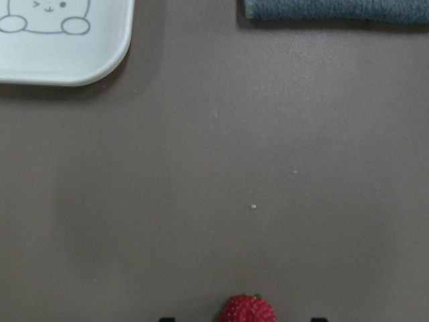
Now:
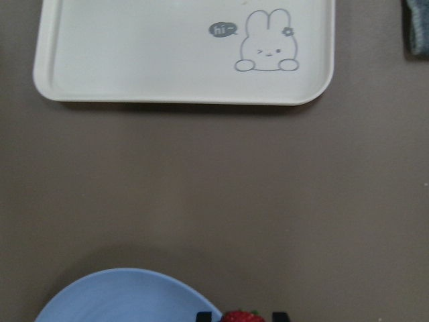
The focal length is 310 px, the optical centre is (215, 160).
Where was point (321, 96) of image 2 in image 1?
[120, 74]
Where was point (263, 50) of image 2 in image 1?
[41, 3]
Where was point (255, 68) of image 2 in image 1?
[26, 28]
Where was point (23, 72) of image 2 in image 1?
out of view
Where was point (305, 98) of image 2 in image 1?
[90, 75]
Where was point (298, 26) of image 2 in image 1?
out of view
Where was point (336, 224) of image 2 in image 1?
[131, 266]
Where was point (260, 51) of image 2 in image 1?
[36, 3]
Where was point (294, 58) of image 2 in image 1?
[85, 17]
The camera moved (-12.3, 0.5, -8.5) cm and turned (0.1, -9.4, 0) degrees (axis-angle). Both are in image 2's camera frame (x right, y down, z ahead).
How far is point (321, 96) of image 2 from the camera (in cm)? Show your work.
In image 1: (120, 74)
Lens distortion: small
Corrected for the turn = (120, 74) rotated by (-0.1, 9.4, 0) degrees = (173, 78)
Shift in x = 173 - 321 = -148 px
Pixels from centre = 173 - 215 = -42 px
Depth = (focal length * move right - pixels from centre * move ahead) / shift = (310 * (-12.3) - (-42) * (-8.5)) / (-148) = (-3813 - 357) / (-148) = -4170 / (-148) = 28.2 cm
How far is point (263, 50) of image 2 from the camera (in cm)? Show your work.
In image 1: (41, 3)
Lens distortion: small
Corrected for the turn = (41, 3) rotated by (-0.1, 9.4, 0) degrees = (103, 15)
Shift in x = 103 - 263 = -160 px
Pixels from centre = 103 - 215 = -112 px
Depth = (focal length * move right - pixels from centre * move ahead) / shift = (310 * (-12.3) - (-112) * (-8.5)) / (-160) = (-3813 - 952) / (-160) = -4765 / (-160) = 29.8 cm
